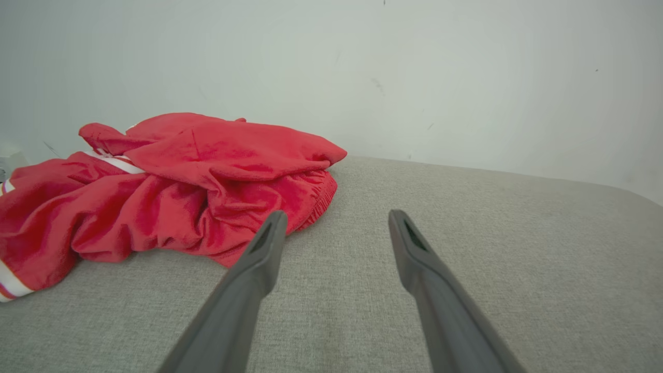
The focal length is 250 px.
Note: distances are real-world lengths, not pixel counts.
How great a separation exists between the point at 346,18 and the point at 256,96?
10.63 inches

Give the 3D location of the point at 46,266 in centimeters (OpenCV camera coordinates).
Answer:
(-19.4, 6.0, 16.5)

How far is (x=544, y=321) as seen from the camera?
18.9 cm

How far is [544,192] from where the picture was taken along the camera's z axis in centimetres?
38.7

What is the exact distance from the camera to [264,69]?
23.25 inches

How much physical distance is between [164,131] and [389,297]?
27.2 centimetres

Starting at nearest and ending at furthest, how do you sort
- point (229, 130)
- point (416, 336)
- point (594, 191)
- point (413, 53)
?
1. point (416, 336)
2. point (229, 130)
3. point (594, 191)
4. point (413, 53)

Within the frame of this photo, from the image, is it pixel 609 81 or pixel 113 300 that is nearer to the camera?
pixel 113 300

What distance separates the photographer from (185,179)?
0.19m

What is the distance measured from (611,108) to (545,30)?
0.32m

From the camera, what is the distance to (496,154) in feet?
2.34

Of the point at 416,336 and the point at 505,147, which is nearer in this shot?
the point at 416,336

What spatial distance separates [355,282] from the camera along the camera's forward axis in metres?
0.20

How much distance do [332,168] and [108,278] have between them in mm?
260

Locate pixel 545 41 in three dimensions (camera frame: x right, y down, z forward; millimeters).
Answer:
(497, -317, 561)

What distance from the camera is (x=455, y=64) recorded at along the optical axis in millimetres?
587

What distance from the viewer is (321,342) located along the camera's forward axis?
0.525ft

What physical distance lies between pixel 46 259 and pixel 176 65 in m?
0.55

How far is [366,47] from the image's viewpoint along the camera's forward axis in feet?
1.86

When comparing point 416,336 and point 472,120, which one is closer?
point 416,336

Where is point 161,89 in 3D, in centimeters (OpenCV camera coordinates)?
(-40.9, -21.9, 61.3)

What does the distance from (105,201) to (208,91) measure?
1.666 ft

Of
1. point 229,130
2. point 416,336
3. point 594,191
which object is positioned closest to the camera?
point 416,336
